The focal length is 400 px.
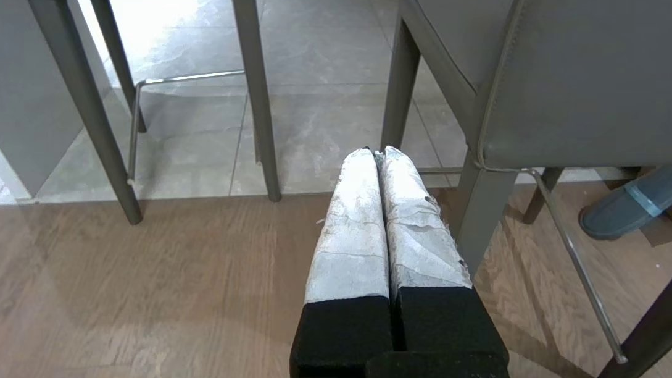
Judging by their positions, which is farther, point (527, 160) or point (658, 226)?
point (658, 226)

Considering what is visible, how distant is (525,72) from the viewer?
0.280 meters

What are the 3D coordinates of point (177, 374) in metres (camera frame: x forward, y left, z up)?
(0.723, 0.285, -0.333)

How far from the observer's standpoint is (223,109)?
1.357 meters

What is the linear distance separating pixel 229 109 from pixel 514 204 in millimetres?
941

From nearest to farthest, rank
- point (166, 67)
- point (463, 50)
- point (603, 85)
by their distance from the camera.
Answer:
point (603, 85), point (463, 50), point (166, 67)

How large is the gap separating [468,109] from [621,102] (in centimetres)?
11.6

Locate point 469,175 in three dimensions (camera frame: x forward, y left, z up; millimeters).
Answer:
(377, -126, 13)

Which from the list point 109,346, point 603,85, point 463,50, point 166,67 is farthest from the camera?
point 166,67

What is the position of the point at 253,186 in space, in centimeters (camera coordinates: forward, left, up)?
(108.2, 22.1, 0.7)

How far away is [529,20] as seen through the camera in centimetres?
25.8

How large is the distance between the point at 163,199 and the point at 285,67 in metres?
0.791

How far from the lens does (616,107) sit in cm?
30.2

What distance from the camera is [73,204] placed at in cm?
101.7

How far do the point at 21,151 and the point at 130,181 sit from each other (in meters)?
0.328

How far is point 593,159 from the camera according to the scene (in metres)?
0.340

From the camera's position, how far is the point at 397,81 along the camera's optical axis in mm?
698

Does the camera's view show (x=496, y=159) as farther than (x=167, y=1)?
No

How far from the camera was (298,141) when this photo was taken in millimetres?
1231

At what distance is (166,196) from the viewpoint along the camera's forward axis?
3.431 ft

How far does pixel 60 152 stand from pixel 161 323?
0.674 metres

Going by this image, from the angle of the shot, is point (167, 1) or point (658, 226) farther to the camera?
point (167, 1)

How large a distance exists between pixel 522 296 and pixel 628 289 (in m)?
0.243
